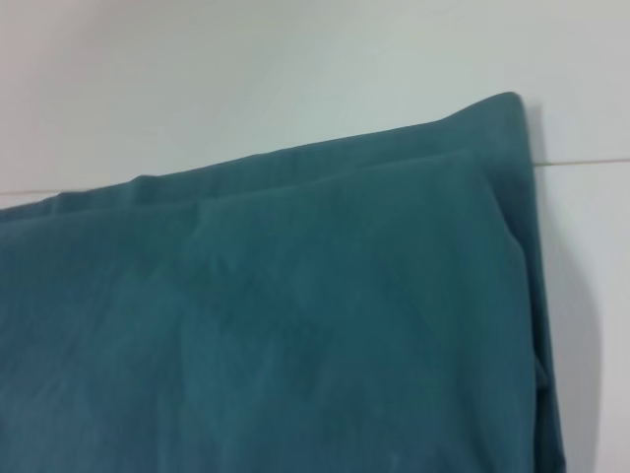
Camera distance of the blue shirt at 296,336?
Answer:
I'd estimate 31.2cm.
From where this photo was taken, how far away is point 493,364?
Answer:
That's 26.7cm.
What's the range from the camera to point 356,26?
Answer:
The depth is 50.4cm.
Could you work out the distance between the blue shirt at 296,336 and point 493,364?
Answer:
Looks like 10.0cm.
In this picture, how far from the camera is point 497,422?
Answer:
It's 25.2cm away.
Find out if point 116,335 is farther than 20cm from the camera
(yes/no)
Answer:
Yes
